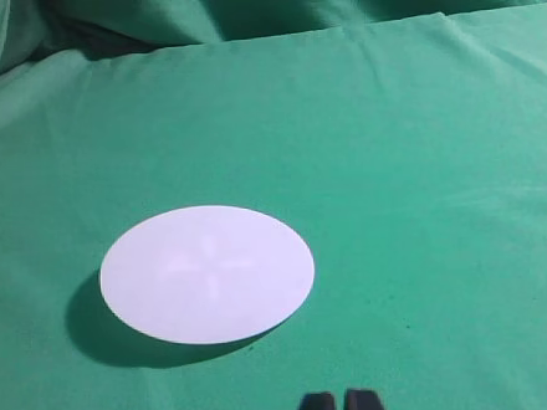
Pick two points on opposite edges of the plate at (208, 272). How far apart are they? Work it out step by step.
Actual span ≈ 11.7 cm
Edge pixels: (100, 275), (313, 275)
Apparent span = 313 − 100 = 213 px
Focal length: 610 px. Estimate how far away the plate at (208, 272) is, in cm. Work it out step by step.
Distance from the camera = focal length × actual span / apparent span = 610 × 11.7 / 213 = 33.5 cm
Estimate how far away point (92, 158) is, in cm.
47.6
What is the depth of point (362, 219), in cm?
38.7
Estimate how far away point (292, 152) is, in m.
0.46
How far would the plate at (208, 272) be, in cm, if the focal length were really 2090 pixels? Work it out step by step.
Distance from the camera = focal length × actual span / apparent span = 2090 × 11.7 / 213 = 114.8 cm
